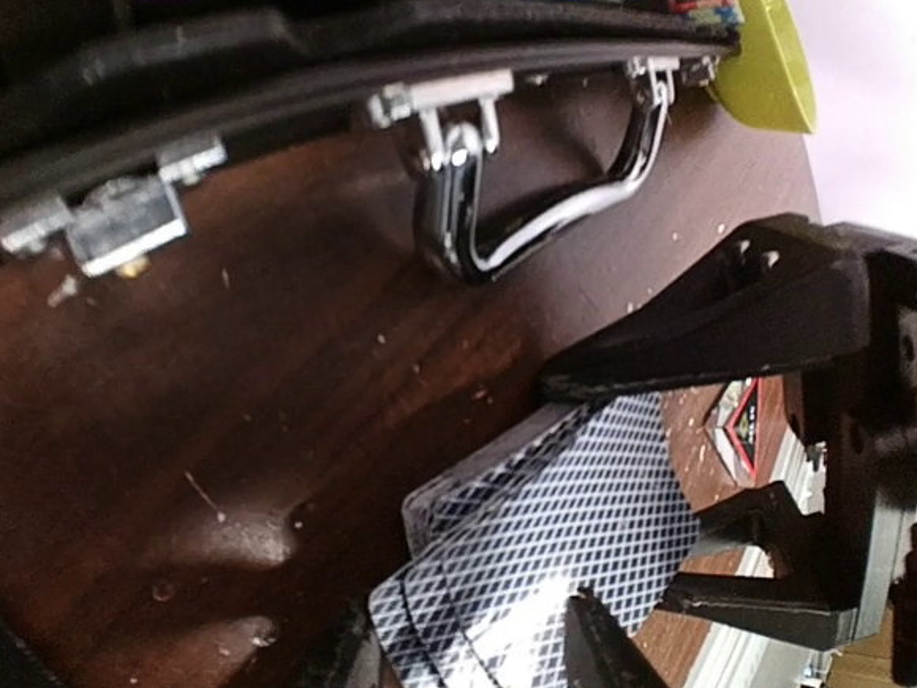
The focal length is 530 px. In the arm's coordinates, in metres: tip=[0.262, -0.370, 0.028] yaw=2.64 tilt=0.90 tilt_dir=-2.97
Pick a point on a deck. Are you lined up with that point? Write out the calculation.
Deck: at (494, 578)
Spot straight below the gripper: (456, 609)
Error right in the picture ≈ 0.009 m
Error up in the picture ≈ 0.005 m
Picture right, in the arm's axes = (cos(yaw), sin(yaw)) = (cos(2.64), sin(2.64)) = (-0.877, 0.481)
Picture up, in the arm's axes = (-sin(yaw), cos(yaw)) = (-0.481, -0.877)
Move = error right · picture right + error up · picture up = 0.009 · (-0.877, 0.481) + 0.005 · (-0.481, -0.877) = (-0.010, 0.000) m
Goal = tip + move = (0.262, -0.370) + (-0.010, 0.000) = (0.252, -0.370) m
Distance to move = √((-0.010)² + 0.000²) = 0.010 m
Lined up (within 0.02 m)? 0.010 < 0.02, so yes
